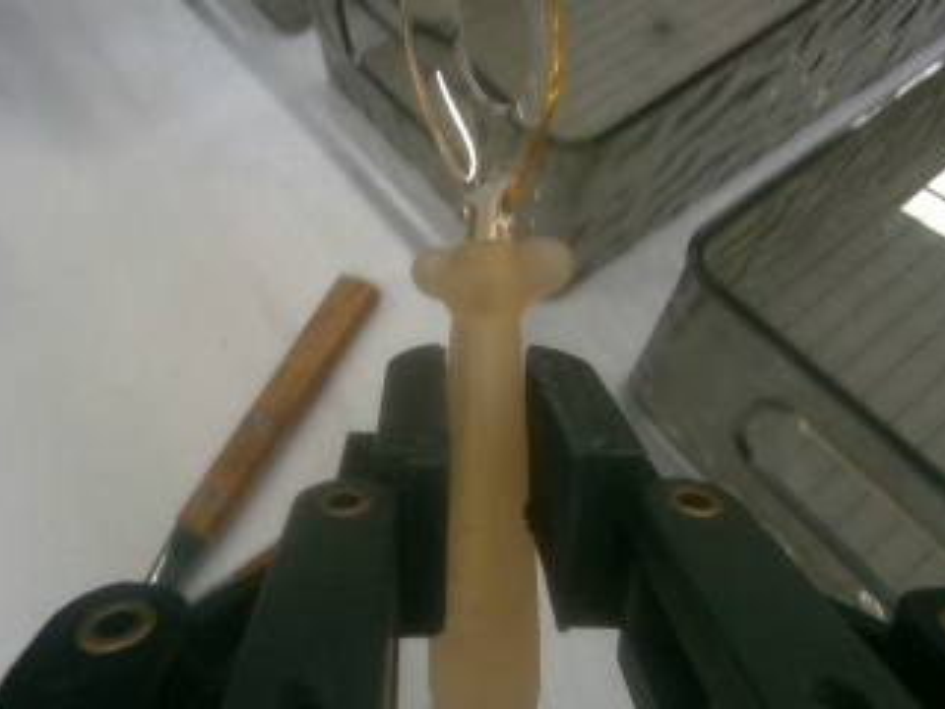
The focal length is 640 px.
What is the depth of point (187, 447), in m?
0.213
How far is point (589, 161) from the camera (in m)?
0.162
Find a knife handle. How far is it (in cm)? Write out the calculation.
Position in the image: (344, 311)
Endpoints: (194, 532), (362, 282)
Size in the image = √((362 - 194)² + (532 - 282)²) = 301 px
True size ≈ 9.6 cm
Distance = focal length · true size / size in the image = 640 · 9.6 / 301 = 20.4 cm
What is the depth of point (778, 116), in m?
0.221
